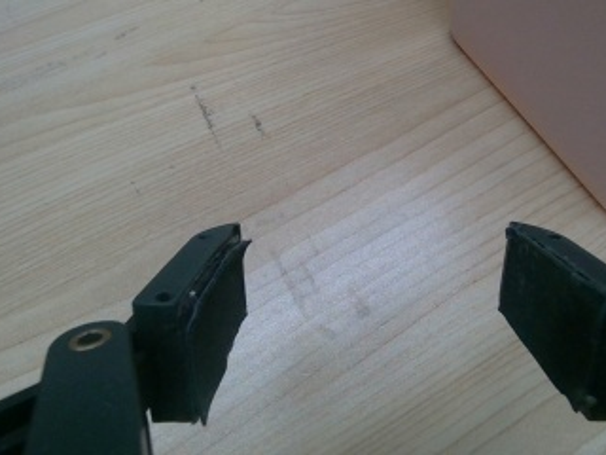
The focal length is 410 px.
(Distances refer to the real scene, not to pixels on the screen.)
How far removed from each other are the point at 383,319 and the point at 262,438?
0.062 m

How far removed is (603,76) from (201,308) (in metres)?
0.158

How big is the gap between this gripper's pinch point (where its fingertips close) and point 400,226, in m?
0.067

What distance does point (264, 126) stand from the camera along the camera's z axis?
0.200 meters

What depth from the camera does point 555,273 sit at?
0.257ft

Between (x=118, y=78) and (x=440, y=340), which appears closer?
(x=440, y=340)

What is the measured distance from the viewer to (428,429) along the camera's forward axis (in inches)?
5.69

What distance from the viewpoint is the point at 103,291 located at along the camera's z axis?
0.578 ft

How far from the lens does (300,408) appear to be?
0.497 ft

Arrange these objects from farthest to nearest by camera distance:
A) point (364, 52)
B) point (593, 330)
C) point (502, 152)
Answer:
point (364, 52) > point (502, 152) > point (593, 330)

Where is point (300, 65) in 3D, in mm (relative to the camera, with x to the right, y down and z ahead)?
(-1, -83, 212)

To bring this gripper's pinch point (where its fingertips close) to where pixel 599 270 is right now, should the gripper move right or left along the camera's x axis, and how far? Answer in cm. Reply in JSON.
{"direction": "right", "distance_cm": 3.8}

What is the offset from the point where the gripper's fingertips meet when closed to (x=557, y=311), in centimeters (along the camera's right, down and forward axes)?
(3.3, 0.9, -3.5)

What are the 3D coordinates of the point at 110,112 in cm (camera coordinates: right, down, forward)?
(-9.5, -5.7, 21.1)

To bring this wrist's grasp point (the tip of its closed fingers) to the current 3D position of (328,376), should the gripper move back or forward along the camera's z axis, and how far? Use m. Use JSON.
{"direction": "forward", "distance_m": 0.042}

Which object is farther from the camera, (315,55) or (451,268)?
(315,55)

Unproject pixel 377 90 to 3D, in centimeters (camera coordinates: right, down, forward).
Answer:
(3.7, -6.8, 20.2)

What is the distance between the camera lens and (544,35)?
154 mm

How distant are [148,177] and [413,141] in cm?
12.4

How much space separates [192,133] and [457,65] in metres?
0.137

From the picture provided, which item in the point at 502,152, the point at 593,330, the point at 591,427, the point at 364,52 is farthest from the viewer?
the point at 364,52

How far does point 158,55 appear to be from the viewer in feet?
0.731

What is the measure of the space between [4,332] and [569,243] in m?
0.202

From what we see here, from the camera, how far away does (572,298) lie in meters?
0.073

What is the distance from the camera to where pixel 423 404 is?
0.484 ft

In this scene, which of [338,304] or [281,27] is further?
[281,27]

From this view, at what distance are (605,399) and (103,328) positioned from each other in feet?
0.287
